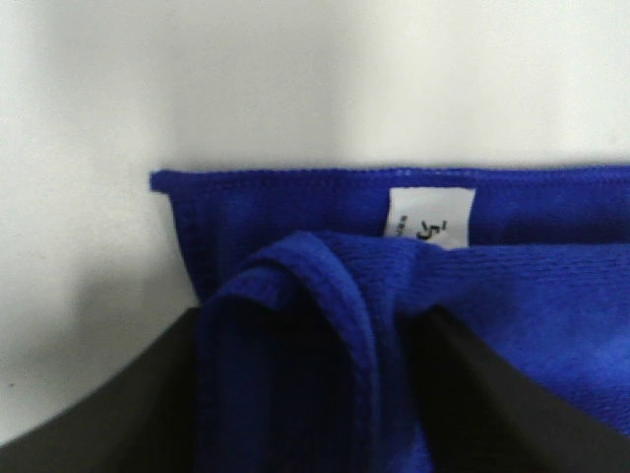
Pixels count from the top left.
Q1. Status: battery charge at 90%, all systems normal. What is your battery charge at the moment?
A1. My battery charge is at 90%.

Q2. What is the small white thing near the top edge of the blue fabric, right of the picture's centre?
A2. It is a white label with dark printing on it.

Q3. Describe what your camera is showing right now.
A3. A dark blue piece of fabric with a small white label lies bunched up on a plain white surface, with dark blurry shapes at the bottom of the view.

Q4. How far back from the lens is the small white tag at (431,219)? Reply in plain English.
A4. It's roughly 12.6 centimetres from the lens.

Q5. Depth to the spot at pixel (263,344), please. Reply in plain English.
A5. The camera is 10.4 centimetres from the spot at pixel (263,344).

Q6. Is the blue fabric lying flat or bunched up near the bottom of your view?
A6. Bunched up and folded

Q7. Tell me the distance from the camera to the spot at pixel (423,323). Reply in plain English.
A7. The depth is 11.0 centimetres.

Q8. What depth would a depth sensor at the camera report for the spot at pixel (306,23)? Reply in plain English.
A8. Its depth is about 12.3 centimetres.

